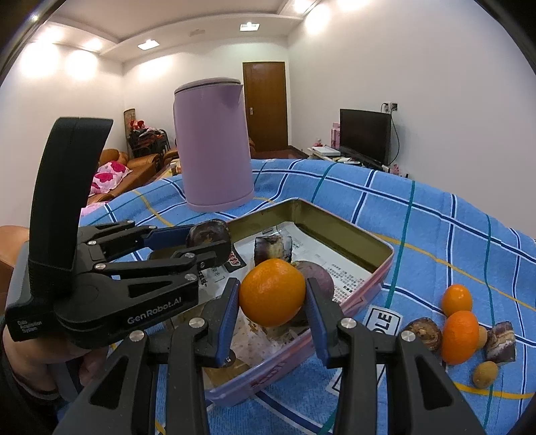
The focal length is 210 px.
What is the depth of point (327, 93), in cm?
223.6
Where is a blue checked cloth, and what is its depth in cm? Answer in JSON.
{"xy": [444, 242], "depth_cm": 21.6}
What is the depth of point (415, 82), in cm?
92.8
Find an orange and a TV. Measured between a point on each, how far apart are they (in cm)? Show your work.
Orange: at (272, 290), depth: about 10.2 cm
TV: at (365, 132), depth: about 155.5 cm
Gap across the image: about 125.2 cm
Depth gap = 155.5 - 10.2 = 145.3 cm
Distance = sqrt(gap across the image^2 + depth gap^2) = sqrt(125.2^2 + 145.3^2) = 191.8 cm
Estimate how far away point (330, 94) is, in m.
2.178
